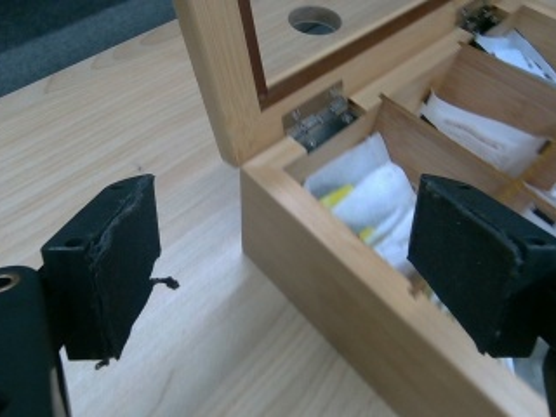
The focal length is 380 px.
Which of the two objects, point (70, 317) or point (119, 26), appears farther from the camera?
point (119, 26)

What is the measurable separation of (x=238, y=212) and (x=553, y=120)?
6.78 inches

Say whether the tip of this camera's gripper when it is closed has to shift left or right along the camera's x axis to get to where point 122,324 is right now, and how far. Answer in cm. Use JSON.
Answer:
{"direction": "left", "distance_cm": 3.9}

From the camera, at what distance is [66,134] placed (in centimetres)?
25.6

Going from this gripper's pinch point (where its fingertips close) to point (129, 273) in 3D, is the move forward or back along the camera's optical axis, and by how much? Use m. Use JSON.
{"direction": "back", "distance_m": 0.028}

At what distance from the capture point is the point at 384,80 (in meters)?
0.19

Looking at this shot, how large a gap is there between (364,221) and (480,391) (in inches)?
3.33

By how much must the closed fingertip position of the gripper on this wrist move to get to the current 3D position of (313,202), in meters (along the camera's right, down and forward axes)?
(0.009, -0.004, 0.034)

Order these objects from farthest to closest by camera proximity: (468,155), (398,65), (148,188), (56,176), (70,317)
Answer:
(56,176), (398,65), (468,155), (148,188), (70,317)

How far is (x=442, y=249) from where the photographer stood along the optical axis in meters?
0.08

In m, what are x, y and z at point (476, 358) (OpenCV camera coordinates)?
(0.061, 0.046, 0.118)

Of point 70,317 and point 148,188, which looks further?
point 148,188

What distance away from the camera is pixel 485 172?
0.533 feet

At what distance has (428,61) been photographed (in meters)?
0.20

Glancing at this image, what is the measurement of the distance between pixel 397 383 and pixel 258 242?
8.6cm

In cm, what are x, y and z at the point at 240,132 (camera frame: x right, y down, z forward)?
(-1.5, -3.0, 15.0)

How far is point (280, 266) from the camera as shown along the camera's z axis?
183mm

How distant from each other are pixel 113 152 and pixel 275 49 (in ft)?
0.54

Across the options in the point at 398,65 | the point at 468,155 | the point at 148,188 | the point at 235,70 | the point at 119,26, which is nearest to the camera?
the point at 148,188

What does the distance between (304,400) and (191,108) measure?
0.681 ft

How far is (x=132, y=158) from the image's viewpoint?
0.25m

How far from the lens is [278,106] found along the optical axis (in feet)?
0.51

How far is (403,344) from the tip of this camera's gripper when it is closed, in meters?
0.06

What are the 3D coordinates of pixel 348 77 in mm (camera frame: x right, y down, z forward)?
(33, -62, 178)

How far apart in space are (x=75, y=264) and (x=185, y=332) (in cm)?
13.1

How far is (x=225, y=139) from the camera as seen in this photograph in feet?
0.49

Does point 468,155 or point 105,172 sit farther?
point 105,172
